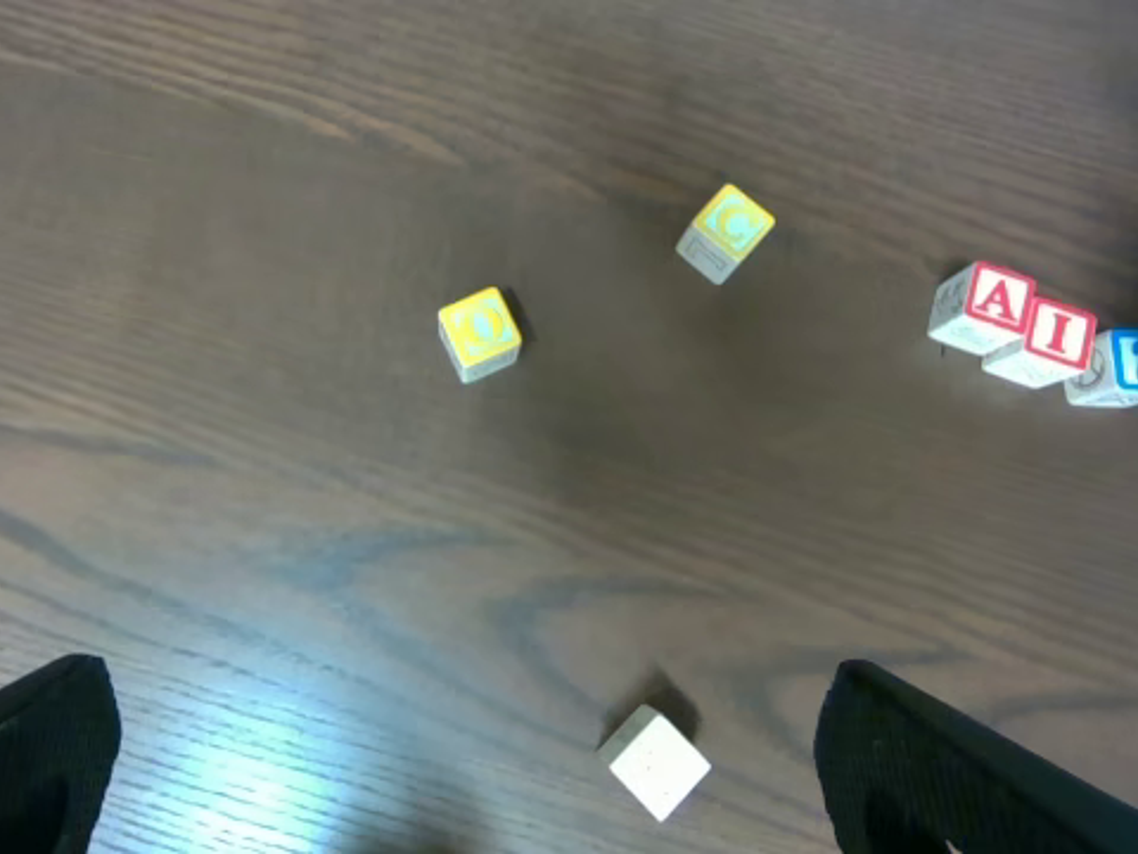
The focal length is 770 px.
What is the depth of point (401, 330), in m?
0.379
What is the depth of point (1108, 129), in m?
0.409
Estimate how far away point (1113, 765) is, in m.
0.342
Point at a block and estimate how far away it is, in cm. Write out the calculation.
Position in the image: (653, 757)
Endpoints: (628, 787), (682, 733)
Span in the image = sqrt((682 - 628)^2 + (787 - 733)^2) = 76 px
Physical span ≈ 3.1 cm
Depth = focal length * physical span / span in the image = 770 * 3.1 / 76 = 31.4 cm
